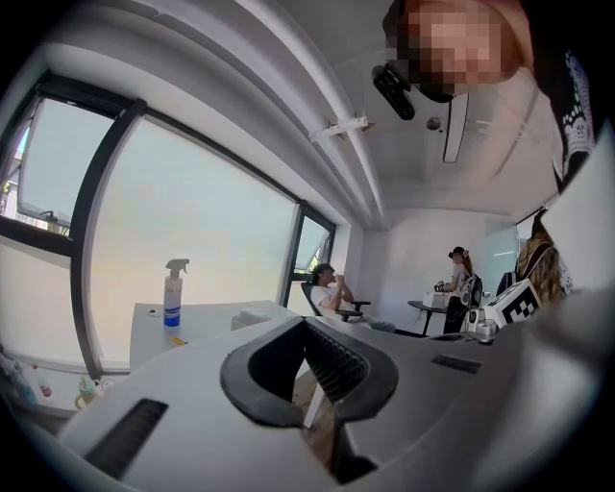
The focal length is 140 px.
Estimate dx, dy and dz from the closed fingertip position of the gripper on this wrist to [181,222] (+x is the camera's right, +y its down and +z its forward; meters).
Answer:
(-0.810, -0.207, 0.659)

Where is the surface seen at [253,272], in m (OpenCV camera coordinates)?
(-0.469, 0.240, 1.264)

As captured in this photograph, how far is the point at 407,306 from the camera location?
2.18 metres

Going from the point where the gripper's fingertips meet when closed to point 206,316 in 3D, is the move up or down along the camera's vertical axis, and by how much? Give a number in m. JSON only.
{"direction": "down", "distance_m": 0.255}

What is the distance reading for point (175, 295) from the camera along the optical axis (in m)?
0.37

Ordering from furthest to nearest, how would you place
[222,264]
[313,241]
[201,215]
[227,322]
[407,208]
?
[407,208]
[313,241]
[222,264]
[201,215]
[227,322]

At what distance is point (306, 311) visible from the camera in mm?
1918

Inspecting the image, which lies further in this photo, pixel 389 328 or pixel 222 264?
pixel 389 328

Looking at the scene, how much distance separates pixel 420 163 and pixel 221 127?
10.396ft

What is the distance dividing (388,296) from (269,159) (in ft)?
9.18

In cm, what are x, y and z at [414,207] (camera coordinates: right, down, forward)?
(215.9, -77.0, 240.8)

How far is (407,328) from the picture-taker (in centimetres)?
207.8

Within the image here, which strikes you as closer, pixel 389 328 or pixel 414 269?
pixel 389 328

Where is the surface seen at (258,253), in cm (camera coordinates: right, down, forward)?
(-43.0, 6.5, 129.3)

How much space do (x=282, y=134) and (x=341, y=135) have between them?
0.46 meters

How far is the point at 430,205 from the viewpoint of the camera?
2246 millimetres

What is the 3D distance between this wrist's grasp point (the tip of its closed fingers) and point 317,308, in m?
1.44

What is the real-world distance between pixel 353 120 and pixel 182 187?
1168 millimetres

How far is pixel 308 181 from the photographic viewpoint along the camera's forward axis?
1234mm

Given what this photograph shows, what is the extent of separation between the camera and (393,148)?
2.02 m

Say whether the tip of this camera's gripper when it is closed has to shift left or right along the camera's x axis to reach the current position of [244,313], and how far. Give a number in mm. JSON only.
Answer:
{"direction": "left", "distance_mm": 231}

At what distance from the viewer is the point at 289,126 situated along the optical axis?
87.5cm

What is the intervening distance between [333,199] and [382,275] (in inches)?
71.51

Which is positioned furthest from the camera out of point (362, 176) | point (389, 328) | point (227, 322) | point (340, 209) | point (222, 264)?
point (340, 209)

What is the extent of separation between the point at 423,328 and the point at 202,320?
3113 millimetres

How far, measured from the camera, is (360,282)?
2.72 metres

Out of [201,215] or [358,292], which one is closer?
[201,215]
